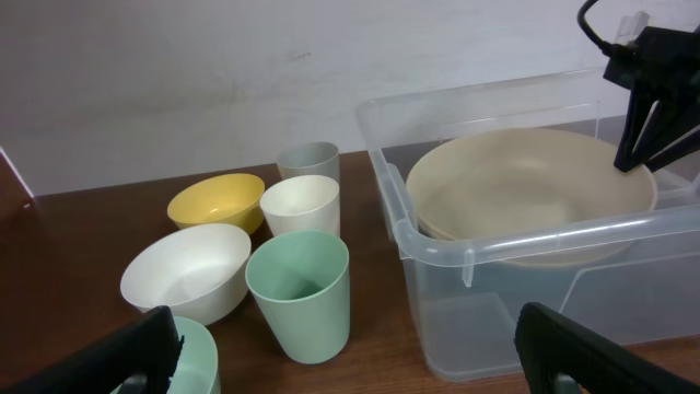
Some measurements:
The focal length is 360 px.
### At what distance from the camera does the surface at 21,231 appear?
522 millimeters

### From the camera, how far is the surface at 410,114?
398 millimeters

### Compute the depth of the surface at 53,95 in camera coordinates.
544 millimeters

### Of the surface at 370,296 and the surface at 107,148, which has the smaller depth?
the surface at 370,296

